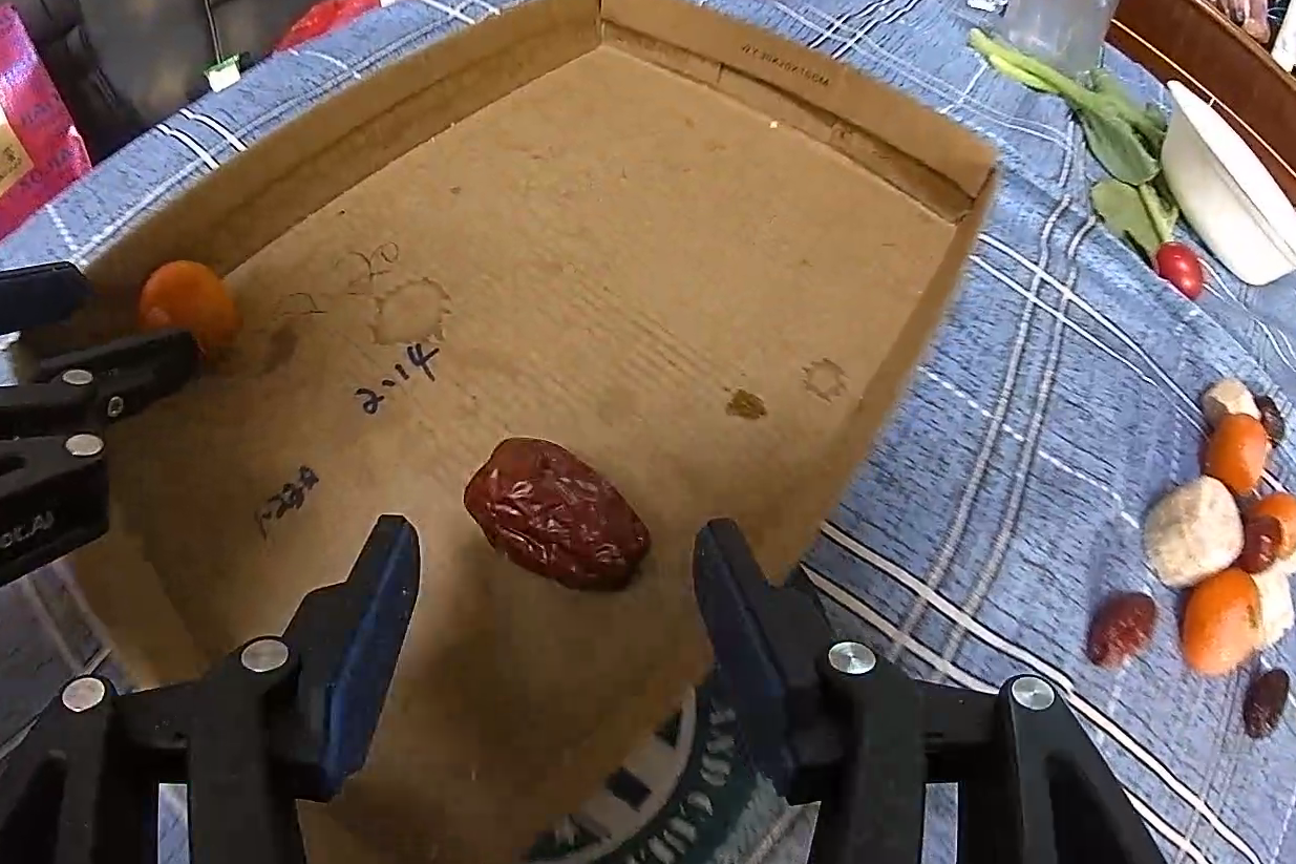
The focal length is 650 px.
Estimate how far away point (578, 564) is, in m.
0.14
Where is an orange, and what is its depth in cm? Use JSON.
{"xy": [186, 294], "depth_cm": 17.2}
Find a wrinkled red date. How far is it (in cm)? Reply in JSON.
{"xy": [542, 507], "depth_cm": 13.9}
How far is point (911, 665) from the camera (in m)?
0.14
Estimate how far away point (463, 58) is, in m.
0.25
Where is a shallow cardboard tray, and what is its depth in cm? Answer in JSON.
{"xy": [617, 223], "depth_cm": 22.1}
